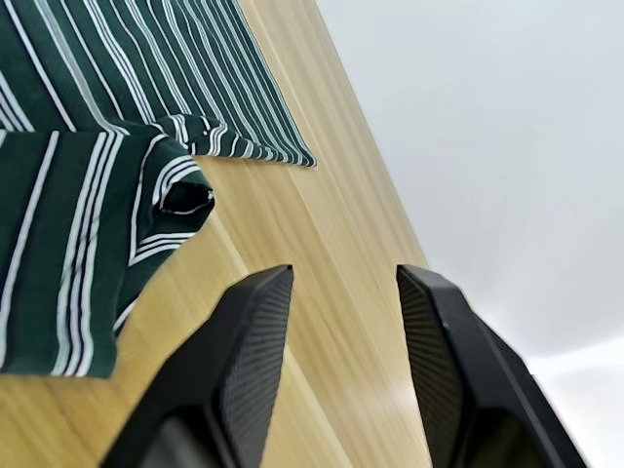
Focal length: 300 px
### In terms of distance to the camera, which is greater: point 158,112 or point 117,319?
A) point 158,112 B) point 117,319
A)

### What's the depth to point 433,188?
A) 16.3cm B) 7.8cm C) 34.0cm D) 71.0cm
D)

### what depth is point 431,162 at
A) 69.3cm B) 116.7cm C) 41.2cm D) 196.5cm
A)

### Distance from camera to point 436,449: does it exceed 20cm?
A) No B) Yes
A)

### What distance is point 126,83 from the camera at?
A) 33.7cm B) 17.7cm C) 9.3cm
B)

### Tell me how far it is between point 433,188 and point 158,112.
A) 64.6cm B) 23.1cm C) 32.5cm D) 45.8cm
A)

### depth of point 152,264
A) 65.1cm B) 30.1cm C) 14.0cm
C)

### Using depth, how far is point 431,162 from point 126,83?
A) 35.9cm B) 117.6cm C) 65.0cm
C)

